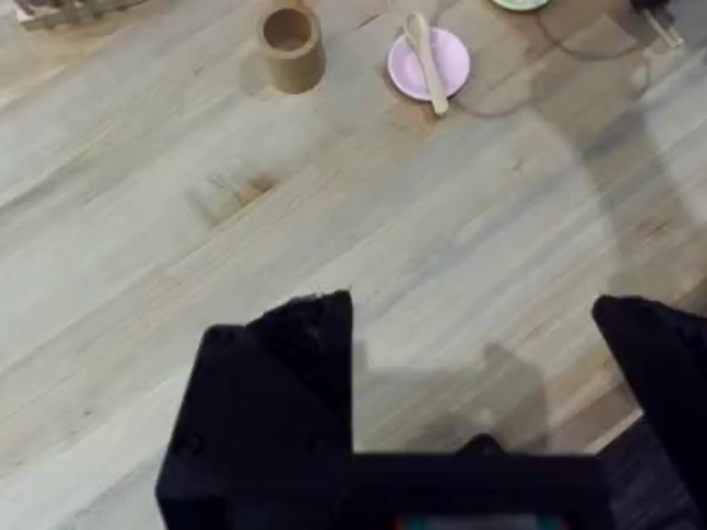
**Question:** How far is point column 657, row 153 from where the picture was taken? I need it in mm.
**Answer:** about 510 millimetres

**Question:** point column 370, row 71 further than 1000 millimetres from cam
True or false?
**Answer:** false

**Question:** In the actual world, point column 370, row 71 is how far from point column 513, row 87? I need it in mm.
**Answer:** about 141 millimetres

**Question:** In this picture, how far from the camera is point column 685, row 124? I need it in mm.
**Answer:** about 517 millimetres

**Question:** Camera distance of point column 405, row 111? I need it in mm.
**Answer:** about 522 millimetres

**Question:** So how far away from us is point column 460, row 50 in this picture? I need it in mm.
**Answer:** about 526 millimetres

